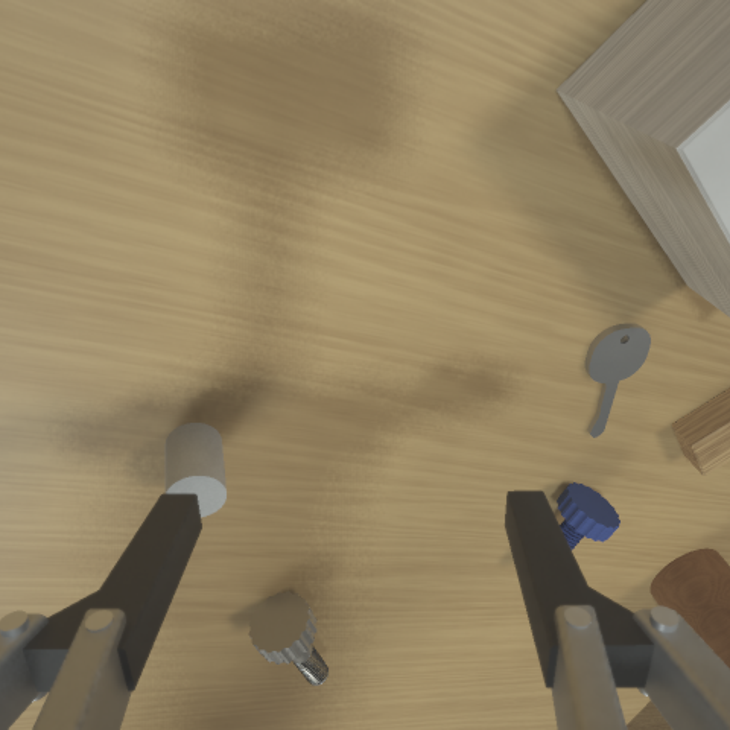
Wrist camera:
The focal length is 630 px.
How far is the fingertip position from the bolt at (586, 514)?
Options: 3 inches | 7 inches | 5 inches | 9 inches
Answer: 7 inches
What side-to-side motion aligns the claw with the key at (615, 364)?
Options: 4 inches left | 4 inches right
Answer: 4 inches right
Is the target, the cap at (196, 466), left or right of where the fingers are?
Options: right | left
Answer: left
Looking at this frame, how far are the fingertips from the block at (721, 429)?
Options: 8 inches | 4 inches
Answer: 8 inches
